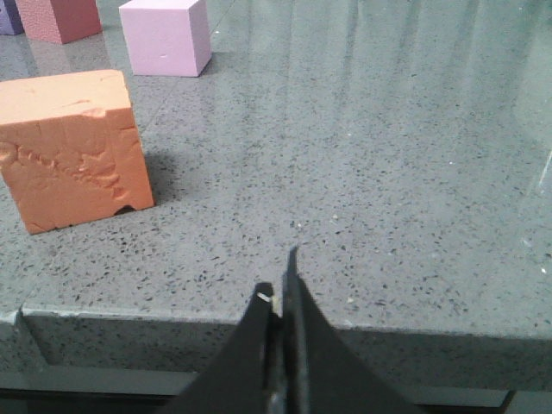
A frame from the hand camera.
Q1. I'm trying to figure out if the spot at (285, 215) or the spot at (148, 87) is closer to the camera. Which?
A1. Going with the spot at (285, 215).

Q2. distance camera the spot at (41, 192)
A2. 207 mm.

Q3. Which is at less depth: the spot at (411, 353) or the spot at (219, 53)?
A3. Closer: the spot at (411, 353)

Q4. whats closer to the camera the spot at (462, 364) or the spot at (126, 19)
A4. The spot at (462, 364) sits closer.

Q5. How much is the distance from the spot at (41, 192) to the spot at (219, 53)?
A5. The distance is about 303 mm.

Q6. The spot at (462, 364) to the spot at (126, 19), how far?
A6. Roughly 364 mm.

Q7. Tell me how far it is between the spot at (285, 215) and the spot at (411, 353).
A7. 91 mm or so.

